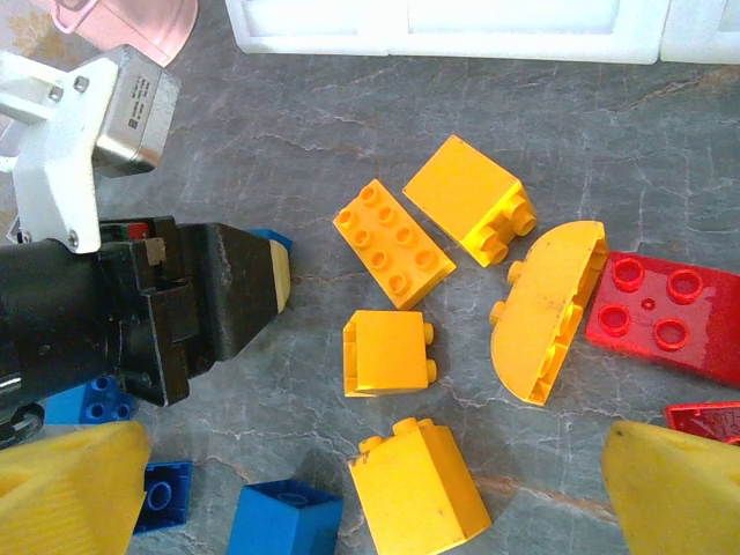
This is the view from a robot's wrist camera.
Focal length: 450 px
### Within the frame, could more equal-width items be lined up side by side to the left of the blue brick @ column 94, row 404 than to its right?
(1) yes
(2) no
2

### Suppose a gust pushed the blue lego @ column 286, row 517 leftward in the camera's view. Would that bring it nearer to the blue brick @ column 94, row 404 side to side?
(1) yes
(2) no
1

